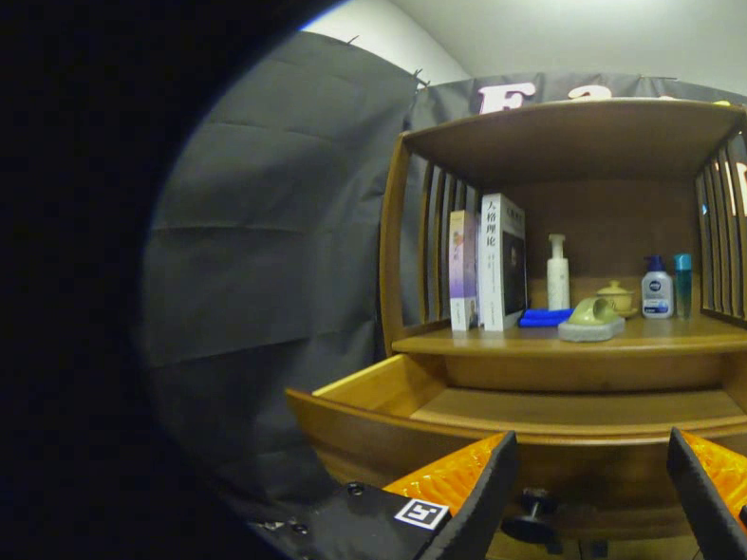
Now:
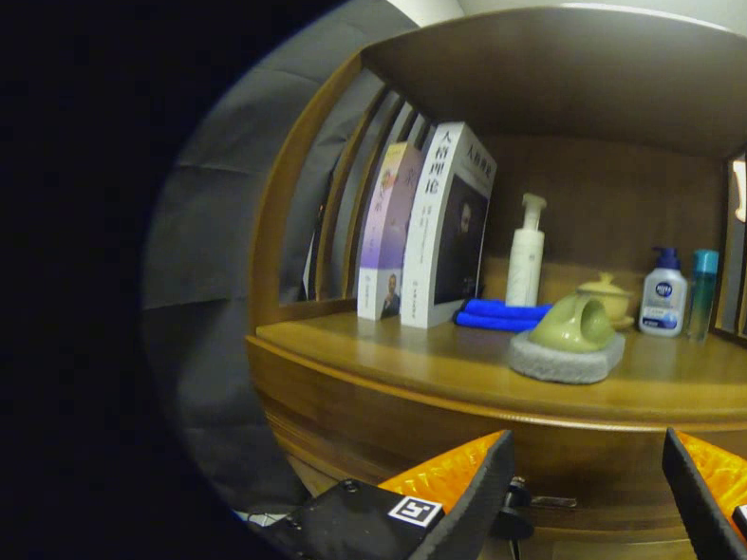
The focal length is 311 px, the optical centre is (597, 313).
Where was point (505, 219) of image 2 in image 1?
[538, 250]
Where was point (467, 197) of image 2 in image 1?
[512, 243]
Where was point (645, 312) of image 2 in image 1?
[645, 303]
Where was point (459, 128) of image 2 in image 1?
[498, 198]
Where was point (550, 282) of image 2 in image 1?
[576, 291]
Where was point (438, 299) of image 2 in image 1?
[507, 312]
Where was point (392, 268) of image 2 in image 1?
[471, 296]
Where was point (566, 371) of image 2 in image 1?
[587, 335]
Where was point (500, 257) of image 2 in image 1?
[540, 279]
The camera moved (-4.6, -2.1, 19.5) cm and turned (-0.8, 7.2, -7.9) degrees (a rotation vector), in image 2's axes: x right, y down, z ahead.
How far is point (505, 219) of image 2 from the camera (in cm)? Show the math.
Same point in image 1: (538, 250)
Lens distortion: too large to triangulate
Depth ≈ 47.5 cm
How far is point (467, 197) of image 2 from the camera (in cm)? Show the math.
Same point in image 1: (512, 243)
Lens distortion: too large to triangulate
Depth ≈ 33.7 cm
